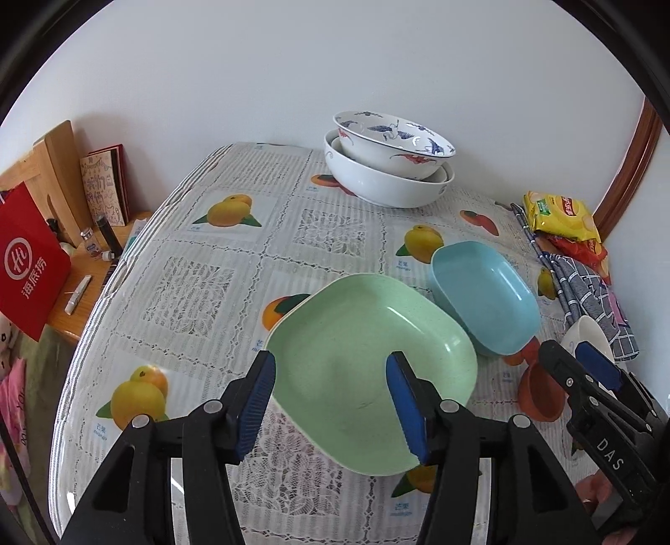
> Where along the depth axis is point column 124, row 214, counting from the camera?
About 47.9 centimeters from the camera.
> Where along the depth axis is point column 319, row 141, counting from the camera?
About 42.2 centimeters from the camera.
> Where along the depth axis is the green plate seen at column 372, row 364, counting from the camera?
About 19.6 centimeters from the camera.
